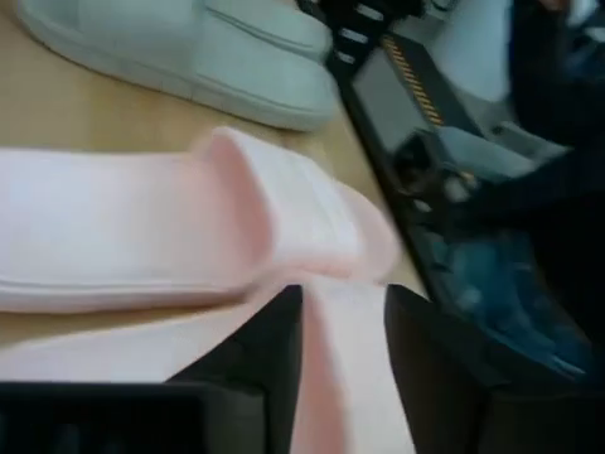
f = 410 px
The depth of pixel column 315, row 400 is 17.1 cm.
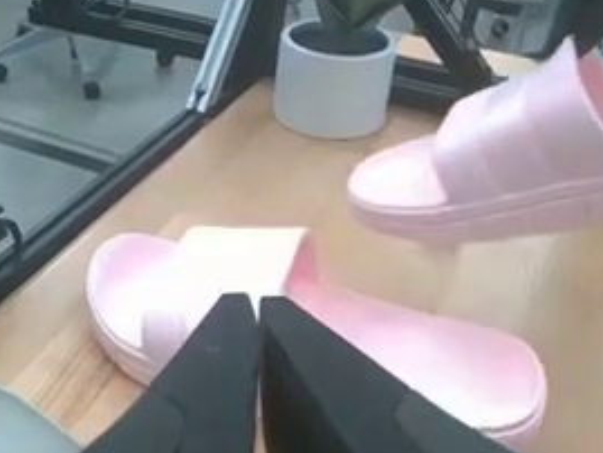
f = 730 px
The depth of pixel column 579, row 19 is 36.1 cm.
